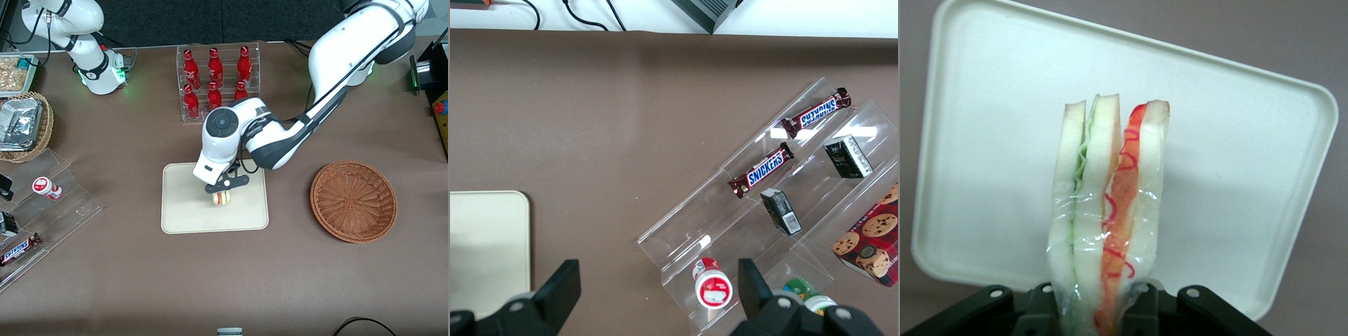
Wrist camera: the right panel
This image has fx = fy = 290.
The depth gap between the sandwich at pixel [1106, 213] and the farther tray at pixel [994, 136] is 6.5 inches.
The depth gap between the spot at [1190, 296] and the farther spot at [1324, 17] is 6.5 inches.
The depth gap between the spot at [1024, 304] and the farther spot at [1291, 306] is 9.0 inches.
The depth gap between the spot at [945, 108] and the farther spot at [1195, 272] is 2.0 inches.
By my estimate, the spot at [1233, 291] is 12.8 inches from the camera.
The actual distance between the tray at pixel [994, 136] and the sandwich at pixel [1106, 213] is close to 8.1 inches.
